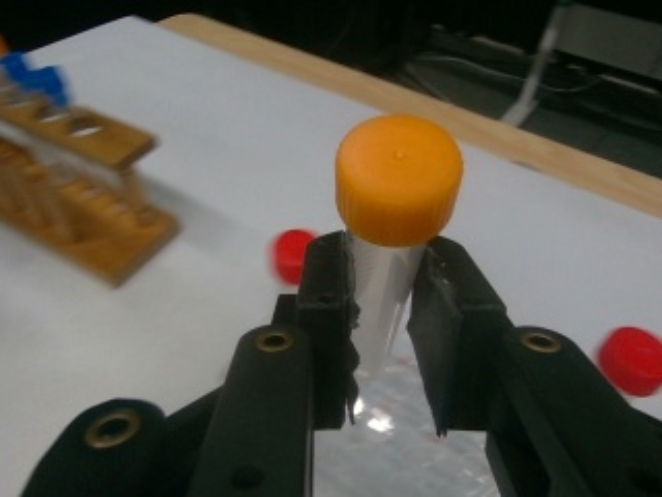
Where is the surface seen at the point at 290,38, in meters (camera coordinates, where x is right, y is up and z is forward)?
(-0.142, 0.740, 1.581)

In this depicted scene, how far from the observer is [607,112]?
1711 mm

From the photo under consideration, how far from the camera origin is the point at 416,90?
1.745 m

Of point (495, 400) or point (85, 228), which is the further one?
point (85, 228)

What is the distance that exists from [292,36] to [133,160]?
57.94 inches

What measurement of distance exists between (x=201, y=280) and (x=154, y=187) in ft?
0.371

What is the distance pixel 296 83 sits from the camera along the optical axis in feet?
1.662

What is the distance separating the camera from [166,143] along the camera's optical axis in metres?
0.420

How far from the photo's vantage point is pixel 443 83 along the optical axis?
1788 millimetres

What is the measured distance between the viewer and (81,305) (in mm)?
296

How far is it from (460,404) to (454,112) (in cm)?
49.1

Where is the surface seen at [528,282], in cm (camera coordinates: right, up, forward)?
(14.4, -2.5, 32.5)

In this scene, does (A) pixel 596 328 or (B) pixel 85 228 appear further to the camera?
(B) pixel 85 228

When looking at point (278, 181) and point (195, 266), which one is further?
point (278, 181)

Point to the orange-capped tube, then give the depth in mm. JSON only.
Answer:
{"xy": [398, 212], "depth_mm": 57}

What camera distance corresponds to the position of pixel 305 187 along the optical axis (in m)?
0.387

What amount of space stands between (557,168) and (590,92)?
5.521 ft

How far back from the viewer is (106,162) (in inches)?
10.43
